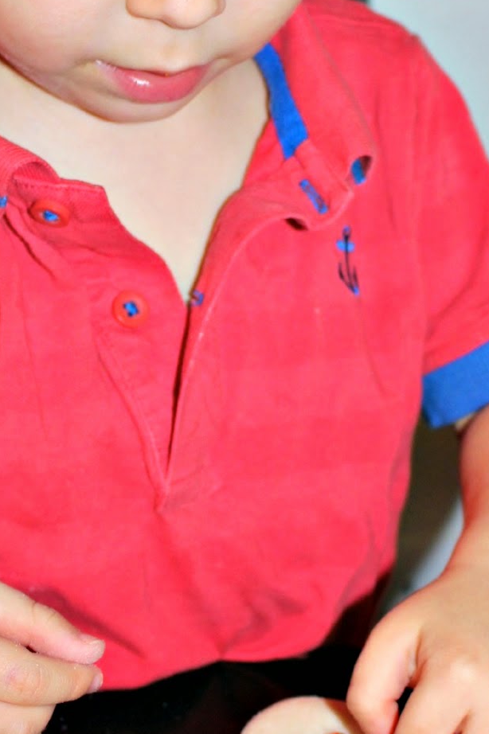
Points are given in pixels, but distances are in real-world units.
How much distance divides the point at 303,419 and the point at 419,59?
224mm

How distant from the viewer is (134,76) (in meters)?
0.64

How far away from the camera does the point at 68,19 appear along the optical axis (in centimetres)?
60

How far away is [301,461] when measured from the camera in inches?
30.8

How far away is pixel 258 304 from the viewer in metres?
0.75

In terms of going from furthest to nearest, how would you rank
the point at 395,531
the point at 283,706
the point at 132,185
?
the point at 395,531 → the point at 132,185 → the point at 283,706

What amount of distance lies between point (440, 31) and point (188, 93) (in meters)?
0.50

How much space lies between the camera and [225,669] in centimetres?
68

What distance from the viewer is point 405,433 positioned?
0.83 meters

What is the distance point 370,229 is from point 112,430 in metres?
0.18

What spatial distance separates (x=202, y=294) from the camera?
716 mm

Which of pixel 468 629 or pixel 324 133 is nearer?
pixel 468 629

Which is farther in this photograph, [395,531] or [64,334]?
[395,531]

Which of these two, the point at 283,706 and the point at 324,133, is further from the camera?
the point at 324,133

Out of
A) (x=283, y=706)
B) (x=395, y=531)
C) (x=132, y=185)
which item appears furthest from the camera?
(x=395, y=531)

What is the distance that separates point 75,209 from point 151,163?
0.30ft

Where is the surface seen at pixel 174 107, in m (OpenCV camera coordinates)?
(-0.03, -0.12, 0.69)

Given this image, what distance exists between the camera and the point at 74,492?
732 mm

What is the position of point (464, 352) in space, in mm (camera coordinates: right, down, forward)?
(119, -8, 831)

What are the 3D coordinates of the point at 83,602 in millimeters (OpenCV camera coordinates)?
(-80, 116, 759)

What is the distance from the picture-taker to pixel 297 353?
2.51ft

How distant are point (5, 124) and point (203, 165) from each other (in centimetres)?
10

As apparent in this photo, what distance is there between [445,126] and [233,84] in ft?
0.42
